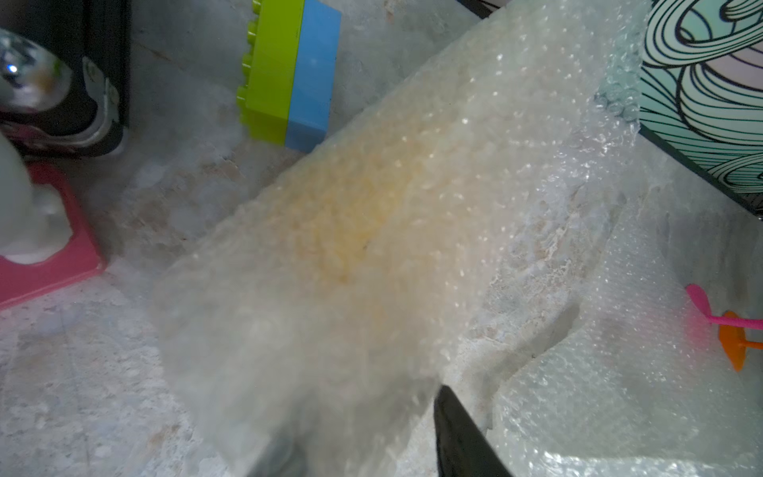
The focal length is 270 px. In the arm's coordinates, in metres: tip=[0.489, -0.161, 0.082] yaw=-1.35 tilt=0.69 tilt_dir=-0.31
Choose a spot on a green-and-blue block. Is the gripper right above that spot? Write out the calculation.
Green-and-blue block: pixel (289, 74)
Where the gripper would land: (332, 345)
Gap right in the image: about -0.030 m
Gap up in the image: about 0.134 m
Image right, in the arm's axes = (cos(yaw), sin(yaw)) = (cos(-1.35), sin(-1.35)) = (0.219, -0.976)
Image up, in the arm's axes = (-sin(yaw), cos(yaw)) = (0.976, 0.219)
Move = gap right * image right + gap up * image up = -0.030 * (0.219, -0.976) + 0.134 * (0.976, 0.219) = (0.124, 0.059) m
Target = tip + move = (0.489, -0.161) + (0.124, 0.059) = (0.613, -0.102) m
Distance to move = sqrt(0.124^2 + 0.059^2) = 0.137 m
Lined up (within 0.02 m)? 0.137 >= 0.02, so no
